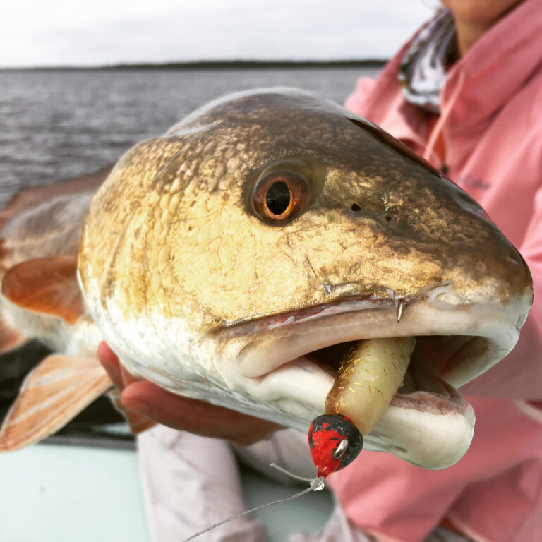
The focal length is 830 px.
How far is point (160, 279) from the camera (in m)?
0.323
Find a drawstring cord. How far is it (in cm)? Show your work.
Pixel: (443, 120)
Edges: (425, 159), (464, 71)
Size in pixels = sqrt((464 - 425)^2 + (159 - 71)^2) = 96 px
True size: about 7.0 cm
Depth = focal length * true size / size in pixels = 830 * 7.0 / 96 = 60.5 cm
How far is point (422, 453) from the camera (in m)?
0.278
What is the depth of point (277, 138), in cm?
32.1
